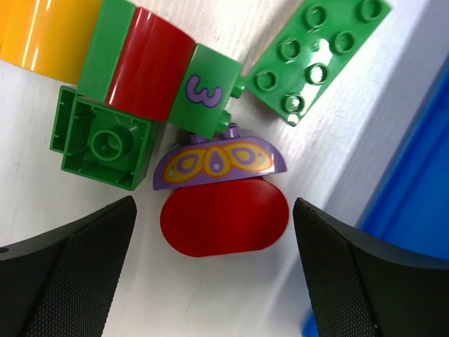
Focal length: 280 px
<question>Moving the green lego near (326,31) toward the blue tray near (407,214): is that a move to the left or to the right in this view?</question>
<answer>right</answer>
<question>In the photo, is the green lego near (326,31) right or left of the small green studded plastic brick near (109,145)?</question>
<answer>right</answer>
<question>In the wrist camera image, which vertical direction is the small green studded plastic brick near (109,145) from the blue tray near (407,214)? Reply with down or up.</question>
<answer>up</answer>
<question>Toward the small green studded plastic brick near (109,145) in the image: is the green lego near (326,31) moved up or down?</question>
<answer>down</answer>
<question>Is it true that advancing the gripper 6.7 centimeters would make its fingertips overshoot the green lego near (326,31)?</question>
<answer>Yes</answer>
